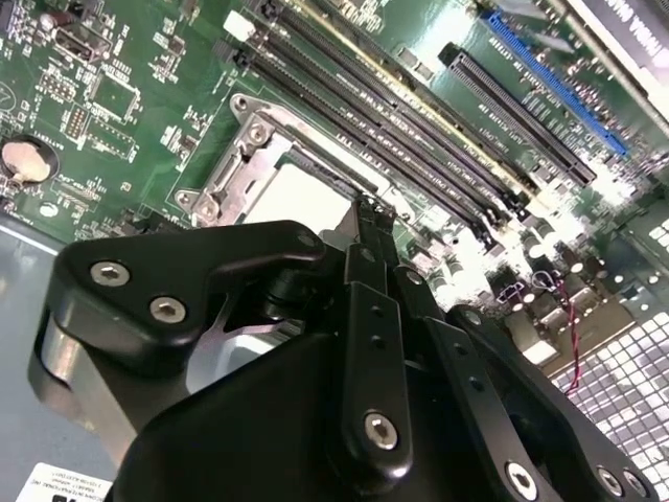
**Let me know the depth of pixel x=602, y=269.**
22 centimeters

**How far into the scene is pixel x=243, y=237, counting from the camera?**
10 centimeters

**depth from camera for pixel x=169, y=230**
21 centimeters

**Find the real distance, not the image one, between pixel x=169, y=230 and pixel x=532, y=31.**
17 centimeters

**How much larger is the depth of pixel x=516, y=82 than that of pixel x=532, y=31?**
5 centimeters

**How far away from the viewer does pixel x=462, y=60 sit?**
16 centimeters

